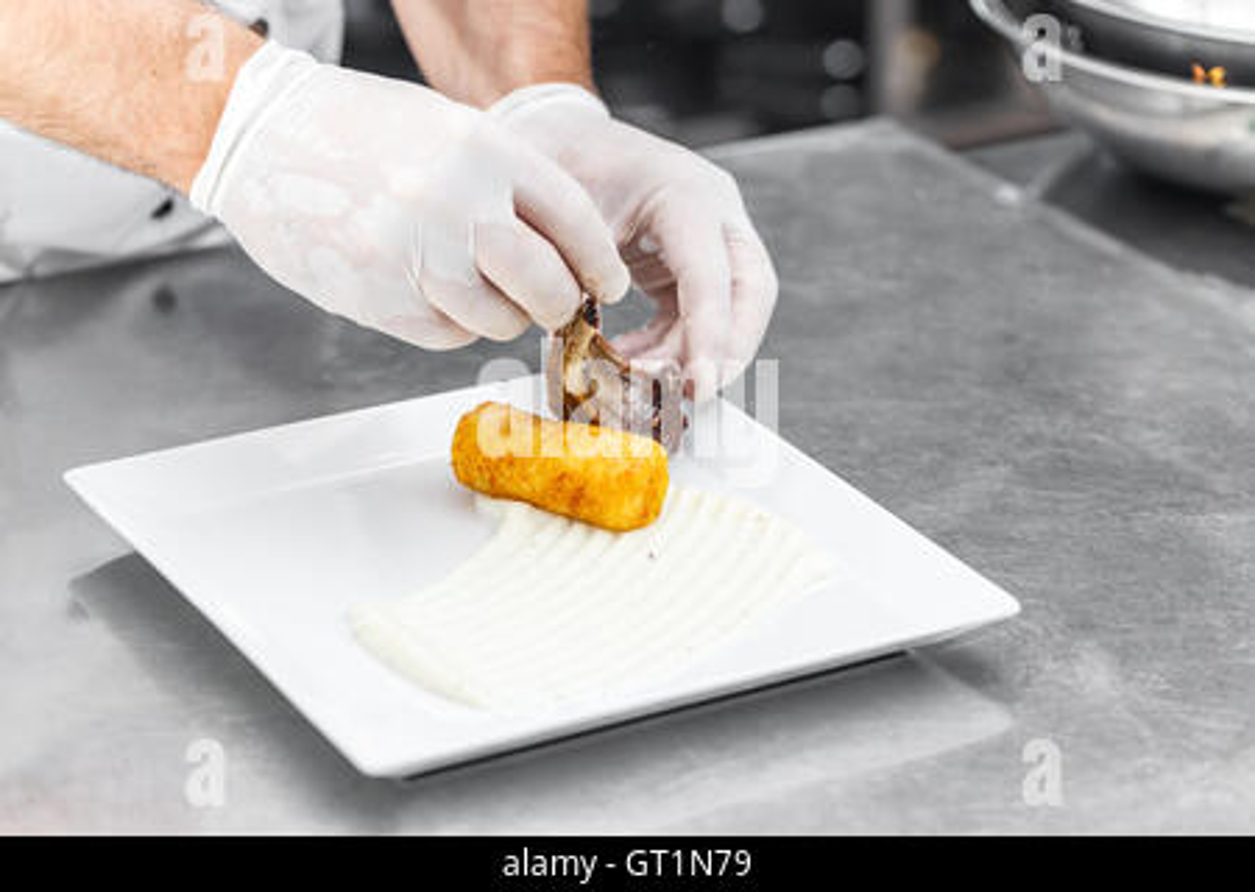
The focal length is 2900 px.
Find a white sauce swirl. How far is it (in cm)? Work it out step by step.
Pixel: (592, 603)
Edge pixels: (375, 653), (821, 553)
Span in the image = sqrt((821 - 375)^2 + (653 - 553)^2) = 457 px
Physical span: about 17.2 cm
Distance = focal length * physical span / span in the image = 2900 * 17.2 / 457 = 109.1 cm
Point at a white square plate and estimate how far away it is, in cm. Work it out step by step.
Pixel: (419, 528)
Edge pixels: (68, 478), (1013, 603)
Span in the image = sqrt((1013 - 68)^2 + (603 - 478)^2) = 953 px
Physical span: about 37.3 cm
Distance = focal length * physical span / span in the image = 2900 * 37.3 / 953 = 113.5 cm
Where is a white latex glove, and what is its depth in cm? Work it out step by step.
Pixel: (402, 207)
Edge pixels: (218, 129), (620, 291)
Span in the image = sqrt((620 - 218)^2 + (291 - 129)^2) = 433 px
Physical span: about 17.2 cm
Distance = focal length * physical span / span in the image = 2900 * 17.2 / 433 = 115.2 cm
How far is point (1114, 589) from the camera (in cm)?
115.3
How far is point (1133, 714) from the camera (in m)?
1.069
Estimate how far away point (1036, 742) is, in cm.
105.2
